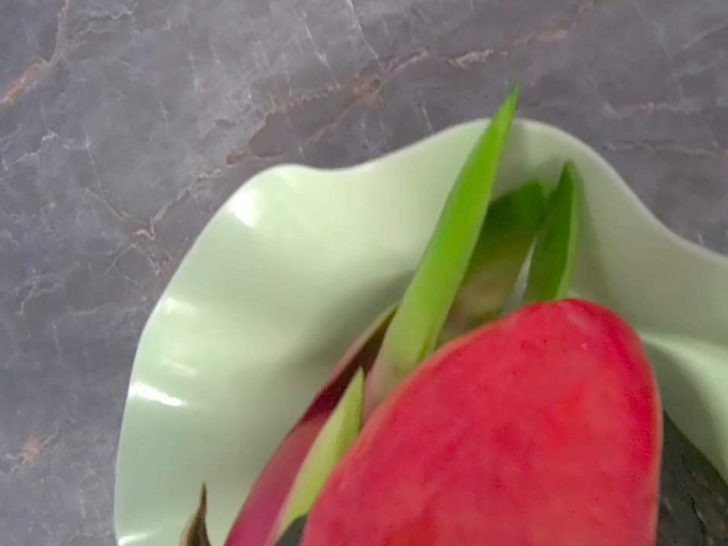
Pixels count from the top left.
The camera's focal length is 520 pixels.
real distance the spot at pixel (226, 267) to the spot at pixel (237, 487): 7.8 cm
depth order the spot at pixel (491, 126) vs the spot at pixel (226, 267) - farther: the spot at pixel (226, 267)
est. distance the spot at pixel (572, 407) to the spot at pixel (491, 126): 6.0 cm
